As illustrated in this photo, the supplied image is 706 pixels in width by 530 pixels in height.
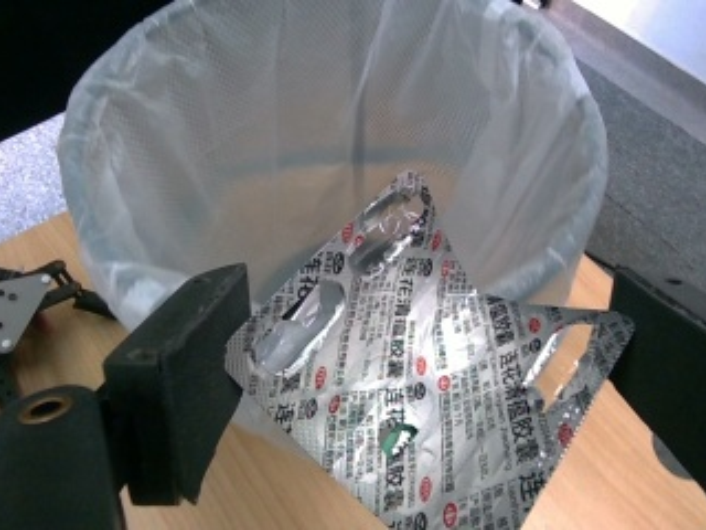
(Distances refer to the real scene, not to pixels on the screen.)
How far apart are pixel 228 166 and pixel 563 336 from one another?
0.285 meters

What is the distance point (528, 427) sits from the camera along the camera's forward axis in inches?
3.11

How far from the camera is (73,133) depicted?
0.207 m

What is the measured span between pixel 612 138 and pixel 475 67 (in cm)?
130.7

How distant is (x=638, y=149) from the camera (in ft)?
4.333

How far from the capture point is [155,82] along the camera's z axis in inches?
9.86

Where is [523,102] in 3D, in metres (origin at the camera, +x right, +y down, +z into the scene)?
(0.089, -0.085, 0.244)

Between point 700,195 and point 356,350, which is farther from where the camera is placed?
point 700,195

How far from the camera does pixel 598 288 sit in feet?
1.500

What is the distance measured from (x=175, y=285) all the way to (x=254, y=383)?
99mm

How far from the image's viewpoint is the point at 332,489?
14.90 inches

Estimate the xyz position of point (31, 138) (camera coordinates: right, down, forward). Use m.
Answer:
(-0.941, -0.373, 1.463)

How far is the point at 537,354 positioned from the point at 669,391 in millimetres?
23

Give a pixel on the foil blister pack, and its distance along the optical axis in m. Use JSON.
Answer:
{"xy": [437, 374], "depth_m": 0.090}

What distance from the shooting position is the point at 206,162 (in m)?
0.311

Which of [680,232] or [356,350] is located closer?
[356,350]

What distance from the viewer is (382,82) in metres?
0.313

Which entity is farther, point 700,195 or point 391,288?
point 700,195
